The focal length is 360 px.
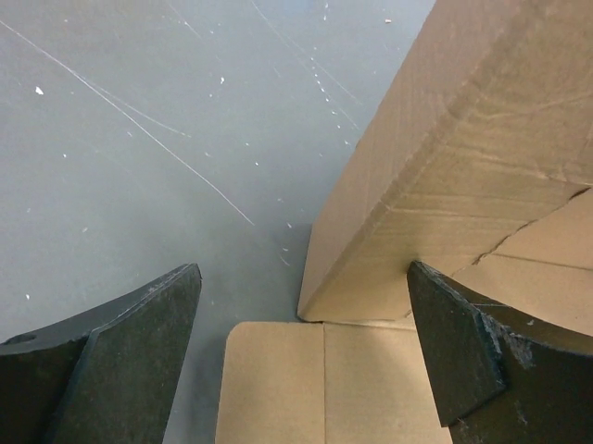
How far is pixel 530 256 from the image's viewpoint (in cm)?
25.3

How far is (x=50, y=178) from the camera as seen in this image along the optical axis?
19.1 cm

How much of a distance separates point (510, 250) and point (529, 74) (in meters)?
0.204

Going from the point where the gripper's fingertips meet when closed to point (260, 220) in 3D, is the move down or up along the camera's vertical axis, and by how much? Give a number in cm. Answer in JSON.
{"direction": "up", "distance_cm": 2.0}

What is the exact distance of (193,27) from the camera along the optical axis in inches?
11.09

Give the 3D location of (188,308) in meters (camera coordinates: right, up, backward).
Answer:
(-0.042, -0.032, -0.135)

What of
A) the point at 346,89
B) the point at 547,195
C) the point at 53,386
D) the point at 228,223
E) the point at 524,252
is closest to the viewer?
the point at 53,386

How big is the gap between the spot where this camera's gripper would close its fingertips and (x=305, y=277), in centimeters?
4.7

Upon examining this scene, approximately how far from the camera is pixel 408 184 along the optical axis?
0.101m

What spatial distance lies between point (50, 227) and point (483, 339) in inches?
7.63

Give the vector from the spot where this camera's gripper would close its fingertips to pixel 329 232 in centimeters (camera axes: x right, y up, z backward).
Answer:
(1.2, 1.5, -1.7)

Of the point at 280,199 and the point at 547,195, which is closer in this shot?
the point at 547,195

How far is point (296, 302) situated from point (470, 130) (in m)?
0.134

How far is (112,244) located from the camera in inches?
7.19

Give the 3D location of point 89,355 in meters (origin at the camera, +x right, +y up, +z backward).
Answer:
(-0.044, -0.028, -0.074)

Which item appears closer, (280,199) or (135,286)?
(135,286)

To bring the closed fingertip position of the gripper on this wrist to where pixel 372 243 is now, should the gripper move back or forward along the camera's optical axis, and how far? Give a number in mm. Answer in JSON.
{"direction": "back", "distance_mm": 23}

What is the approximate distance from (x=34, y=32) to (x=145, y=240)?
0.560 ft

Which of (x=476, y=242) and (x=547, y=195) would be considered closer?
(x=547, y=195)

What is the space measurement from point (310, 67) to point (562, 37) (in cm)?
25.2

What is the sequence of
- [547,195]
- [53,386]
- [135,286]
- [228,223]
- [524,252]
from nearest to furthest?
[53,386], [547,195], [135,286], [228,223], [524,252]

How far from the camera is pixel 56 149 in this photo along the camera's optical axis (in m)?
0.200

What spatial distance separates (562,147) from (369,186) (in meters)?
0.055

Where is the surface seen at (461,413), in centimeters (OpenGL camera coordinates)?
(4.4, -5.2, -9.8)

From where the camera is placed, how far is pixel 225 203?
0.213 metres

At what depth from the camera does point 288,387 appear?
0.564 ft

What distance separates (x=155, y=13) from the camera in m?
0.277
